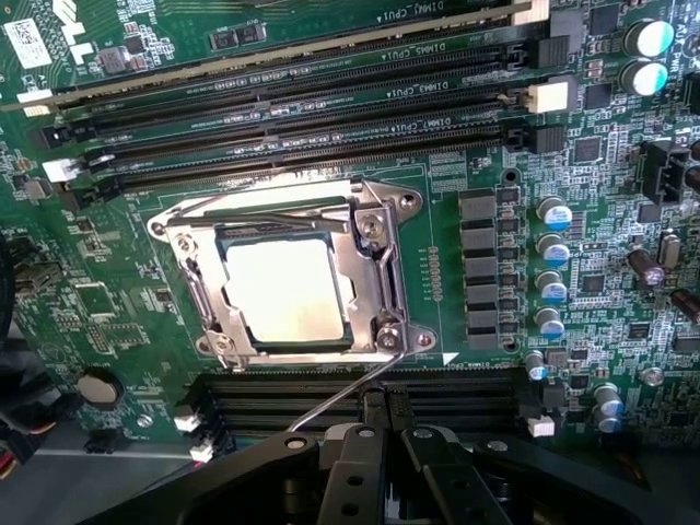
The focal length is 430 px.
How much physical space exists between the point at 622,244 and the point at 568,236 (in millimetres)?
17

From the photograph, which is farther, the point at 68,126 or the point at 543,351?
the point at 543,351

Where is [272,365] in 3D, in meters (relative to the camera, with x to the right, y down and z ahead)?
(-0.033, 0.043, 0.188)

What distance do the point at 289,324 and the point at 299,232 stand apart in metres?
0.038

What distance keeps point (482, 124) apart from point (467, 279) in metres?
0.051

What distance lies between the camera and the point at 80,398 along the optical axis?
0.721ft

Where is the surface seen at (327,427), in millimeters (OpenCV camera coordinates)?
(-10, 73, 197)

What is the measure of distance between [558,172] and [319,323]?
0.096 metres

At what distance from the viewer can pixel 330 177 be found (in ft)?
0.464

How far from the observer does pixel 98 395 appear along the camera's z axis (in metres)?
0.211

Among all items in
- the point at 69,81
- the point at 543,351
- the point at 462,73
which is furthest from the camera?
the point at 543,351

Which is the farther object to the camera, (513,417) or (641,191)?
(513,417)

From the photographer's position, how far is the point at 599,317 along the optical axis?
0.152 m

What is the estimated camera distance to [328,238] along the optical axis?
0.146 metres

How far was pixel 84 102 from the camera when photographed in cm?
14.1

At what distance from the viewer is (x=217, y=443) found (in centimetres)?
20.2

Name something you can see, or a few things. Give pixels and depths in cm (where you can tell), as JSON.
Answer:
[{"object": "cpu", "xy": [282, 293], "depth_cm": 15.9}, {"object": "thin wire lever", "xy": [345, 392]}]

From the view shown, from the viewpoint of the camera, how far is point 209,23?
12.6 cm
